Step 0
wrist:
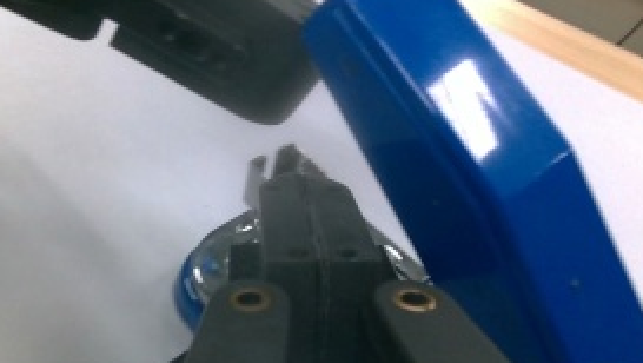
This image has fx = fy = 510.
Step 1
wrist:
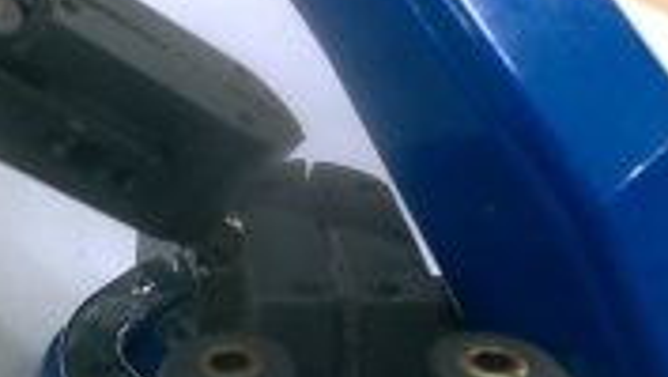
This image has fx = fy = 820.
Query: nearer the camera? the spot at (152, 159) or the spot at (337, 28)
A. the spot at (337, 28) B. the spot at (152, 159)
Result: A
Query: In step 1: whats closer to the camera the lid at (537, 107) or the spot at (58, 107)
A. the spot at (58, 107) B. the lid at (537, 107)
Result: B
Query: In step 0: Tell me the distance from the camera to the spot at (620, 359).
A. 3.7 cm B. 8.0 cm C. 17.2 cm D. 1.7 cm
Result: B
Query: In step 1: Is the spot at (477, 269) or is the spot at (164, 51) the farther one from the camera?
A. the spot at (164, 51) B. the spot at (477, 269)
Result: A
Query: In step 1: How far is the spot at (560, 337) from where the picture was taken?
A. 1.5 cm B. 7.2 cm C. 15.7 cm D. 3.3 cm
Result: B
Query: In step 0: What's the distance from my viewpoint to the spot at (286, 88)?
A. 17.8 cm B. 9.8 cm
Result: B
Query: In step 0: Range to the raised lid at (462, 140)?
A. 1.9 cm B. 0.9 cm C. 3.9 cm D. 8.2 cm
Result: D
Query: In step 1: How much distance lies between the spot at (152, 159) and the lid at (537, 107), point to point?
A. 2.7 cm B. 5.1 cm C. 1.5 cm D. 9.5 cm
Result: B
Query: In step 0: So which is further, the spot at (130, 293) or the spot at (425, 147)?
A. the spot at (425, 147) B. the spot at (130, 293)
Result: B
